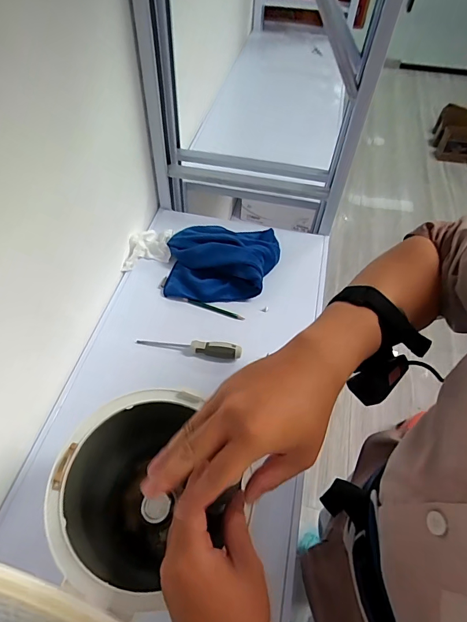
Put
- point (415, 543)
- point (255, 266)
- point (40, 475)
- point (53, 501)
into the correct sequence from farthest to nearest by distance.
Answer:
point (255, 266) → point (40, 475) → point (53, 501) → point (415, 543)

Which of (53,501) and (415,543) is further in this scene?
(53,501)

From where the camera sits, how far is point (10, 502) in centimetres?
54.1

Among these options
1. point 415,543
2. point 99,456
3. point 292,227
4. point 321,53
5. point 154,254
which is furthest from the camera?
point 292,227

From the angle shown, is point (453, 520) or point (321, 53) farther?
point (321, 53)

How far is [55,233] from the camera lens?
0.788 m

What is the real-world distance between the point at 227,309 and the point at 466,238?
44.2 cm

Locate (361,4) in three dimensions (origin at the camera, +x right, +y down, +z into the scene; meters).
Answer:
(0.528, -1.273, 1.613)

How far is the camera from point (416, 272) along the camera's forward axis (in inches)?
15.92

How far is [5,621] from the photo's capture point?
0.761ft

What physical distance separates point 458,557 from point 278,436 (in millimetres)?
139

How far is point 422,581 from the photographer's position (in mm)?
289

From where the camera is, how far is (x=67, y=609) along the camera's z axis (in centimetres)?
29.9

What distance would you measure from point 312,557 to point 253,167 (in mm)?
762

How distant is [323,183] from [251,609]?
80.0 cm

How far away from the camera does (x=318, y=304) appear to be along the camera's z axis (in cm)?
79.5

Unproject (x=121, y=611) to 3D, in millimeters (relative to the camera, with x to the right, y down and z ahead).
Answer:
(-96, 257, 324)

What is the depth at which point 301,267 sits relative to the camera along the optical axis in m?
0.844

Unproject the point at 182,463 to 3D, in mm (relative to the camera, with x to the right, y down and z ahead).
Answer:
(-39, 115, 288)

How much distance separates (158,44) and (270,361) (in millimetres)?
679

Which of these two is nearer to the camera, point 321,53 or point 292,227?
point 321,53

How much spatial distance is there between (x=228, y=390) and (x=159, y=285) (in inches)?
20.41

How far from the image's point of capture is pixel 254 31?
1941mm
